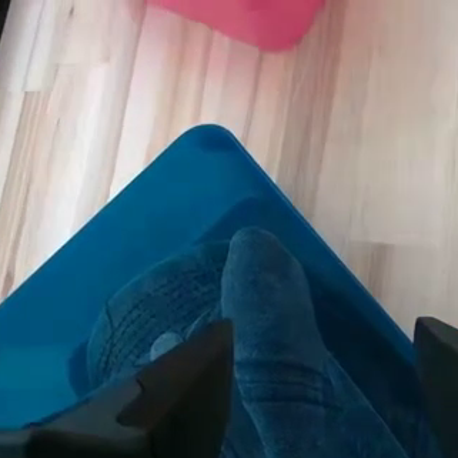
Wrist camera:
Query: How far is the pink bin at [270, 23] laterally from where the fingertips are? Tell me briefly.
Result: From here, 1.9 cm to the left.
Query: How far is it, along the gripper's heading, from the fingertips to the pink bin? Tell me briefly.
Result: 19.6 cm.
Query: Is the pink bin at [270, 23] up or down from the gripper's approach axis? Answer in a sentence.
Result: It's up in the gripper's frame.
